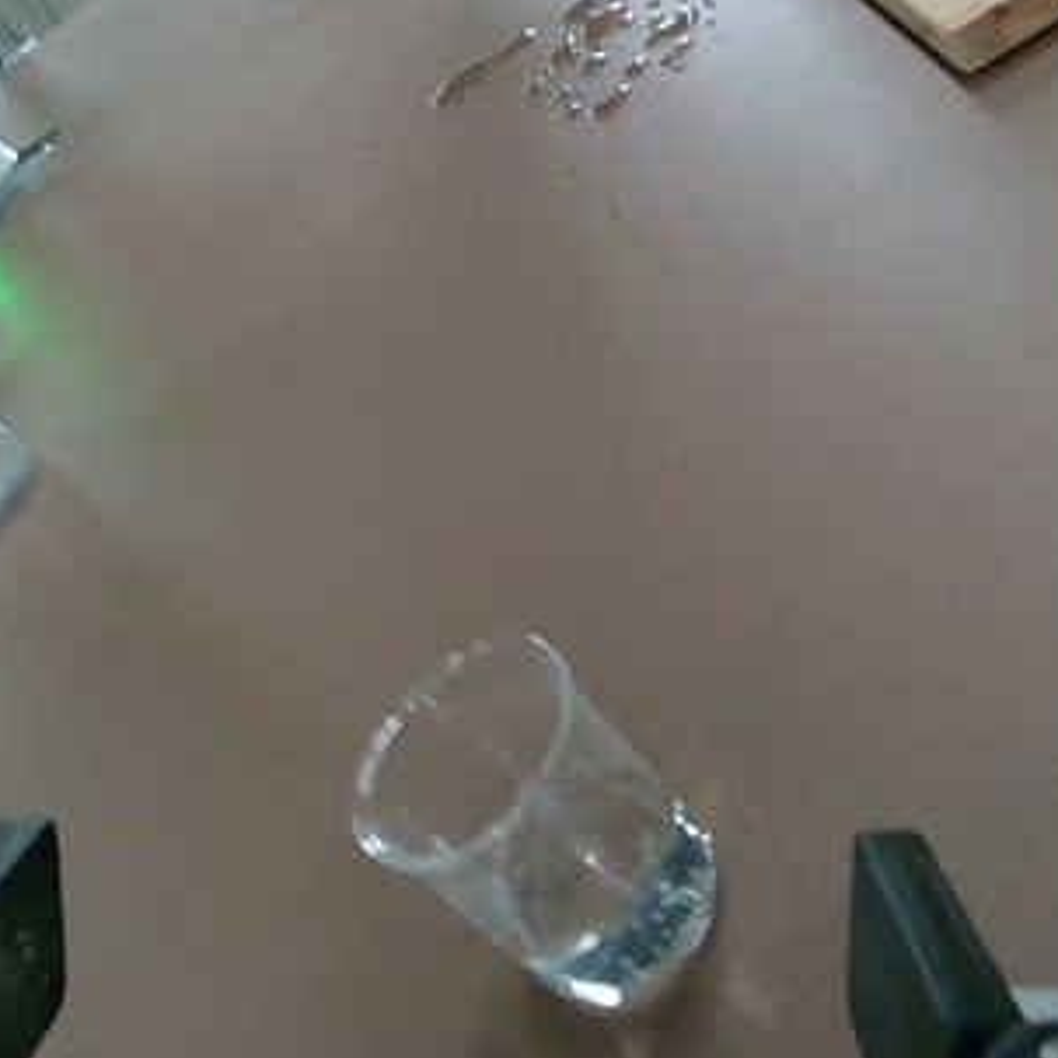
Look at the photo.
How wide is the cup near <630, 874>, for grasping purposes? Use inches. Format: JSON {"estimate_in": 1.7}
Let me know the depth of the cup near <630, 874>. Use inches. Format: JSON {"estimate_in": 9.6}
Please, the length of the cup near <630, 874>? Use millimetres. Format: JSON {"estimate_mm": 80}
